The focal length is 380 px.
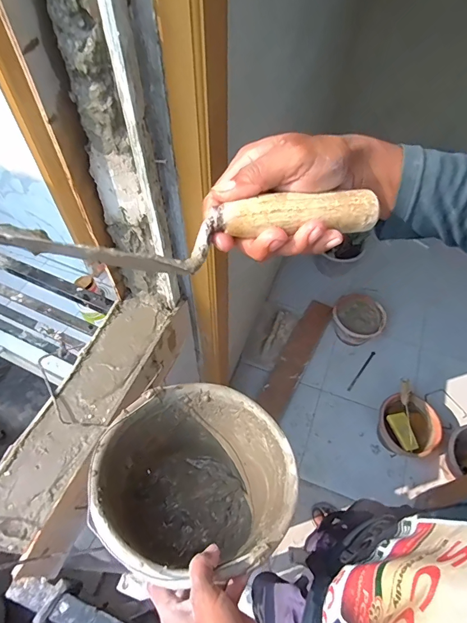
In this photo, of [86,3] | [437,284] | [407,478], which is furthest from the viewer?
[437,284]

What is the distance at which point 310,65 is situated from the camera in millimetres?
1781

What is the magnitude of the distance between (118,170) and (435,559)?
535 mm

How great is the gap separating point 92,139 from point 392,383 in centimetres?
164.0

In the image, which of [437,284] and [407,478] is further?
[437,284]

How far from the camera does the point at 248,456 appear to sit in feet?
1.936

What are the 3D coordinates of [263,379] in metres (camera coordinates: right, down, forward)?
(0.134, 0.303, 1.702)

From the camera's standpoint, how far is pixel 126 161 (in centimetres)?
49.9

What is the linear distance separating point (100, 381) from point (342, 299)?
1.430 metres

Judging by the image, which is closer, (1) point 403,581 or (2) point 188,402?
(1) point 403,581

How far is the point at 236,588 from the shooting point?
0.413 meters

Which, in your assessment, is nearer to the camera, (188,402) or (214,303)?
(188,402)

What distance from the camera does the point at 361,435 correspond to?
1588 millimetres

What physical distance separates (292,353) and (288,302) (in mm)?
320

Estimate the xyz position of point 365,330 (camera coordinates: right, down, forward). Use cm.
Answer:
(61.1, 9.0, 177.0)

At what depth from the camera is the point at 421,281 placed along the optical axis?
1782 millimetres

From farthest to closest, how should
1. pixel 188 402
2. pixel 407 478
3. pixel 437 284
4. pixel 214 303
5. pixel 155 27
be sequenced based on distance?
pixel 437 284 > pixel 407 478 > pixel 214 303 > pixel 188 402 > pixel 155 27

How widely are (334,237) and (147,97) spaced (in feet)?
1.093

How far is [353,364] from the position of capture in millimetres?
1793

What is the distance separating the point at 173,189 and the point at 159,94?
13.8 centimetres

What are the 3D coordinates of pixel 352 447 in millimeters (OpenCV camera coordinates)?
(487, 555, 1562)

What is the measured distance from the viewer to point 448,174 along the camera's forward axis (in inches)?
12.77

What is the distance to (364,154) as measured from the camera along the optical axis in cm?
31.1
